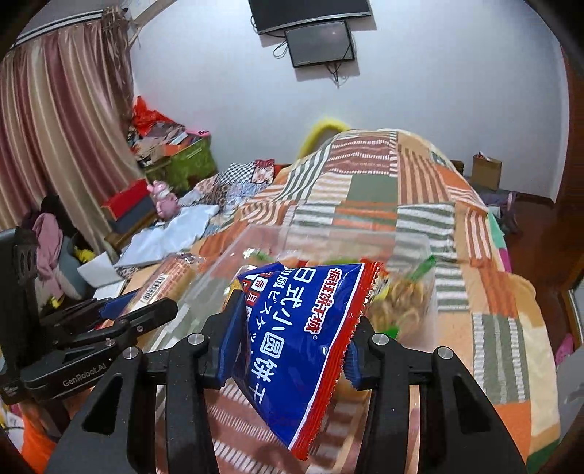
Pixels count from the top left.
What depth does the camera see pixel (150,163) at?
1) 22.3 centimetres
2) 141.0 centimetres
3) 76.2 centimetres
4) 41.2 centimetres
2
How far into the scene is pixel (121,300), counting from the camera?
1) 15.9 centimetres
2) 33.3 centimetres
1
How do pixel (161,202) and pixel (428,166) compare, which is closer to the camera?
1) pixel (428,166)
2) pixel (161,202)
1
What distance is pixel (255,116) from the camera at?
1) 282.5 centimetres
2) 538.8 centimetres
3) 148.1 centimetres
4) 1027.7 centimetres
3
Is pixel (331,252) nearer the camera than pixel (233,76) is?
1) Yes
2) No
1
